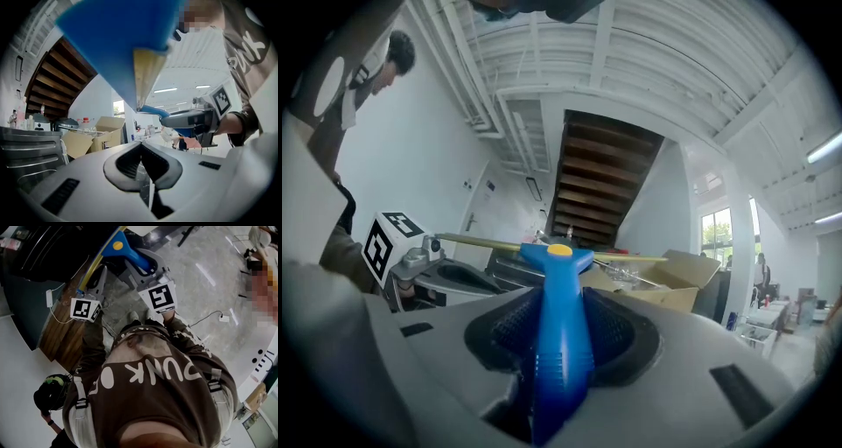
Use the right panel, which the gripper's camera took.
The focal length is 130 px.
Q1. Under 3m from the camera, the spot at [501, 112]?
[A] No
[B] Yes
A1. [B] Yes

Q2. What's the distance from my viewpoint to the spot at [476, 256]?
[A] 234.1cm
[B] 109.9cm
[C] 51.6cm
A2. [A] 234.1cm

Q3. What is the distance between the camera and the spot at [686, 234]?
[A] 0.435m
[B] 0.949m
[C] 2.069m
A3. [B] 0.949m

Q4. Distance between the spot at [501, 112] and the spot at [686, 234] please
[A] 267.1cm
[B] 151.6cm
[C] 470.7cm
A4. [A] 267.1cm

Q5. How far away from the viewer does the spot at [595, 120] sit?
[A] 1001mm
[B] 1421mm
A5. [B] 1421mm

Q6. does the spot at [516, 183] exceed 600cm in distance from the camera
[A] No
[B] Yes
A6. [A] No

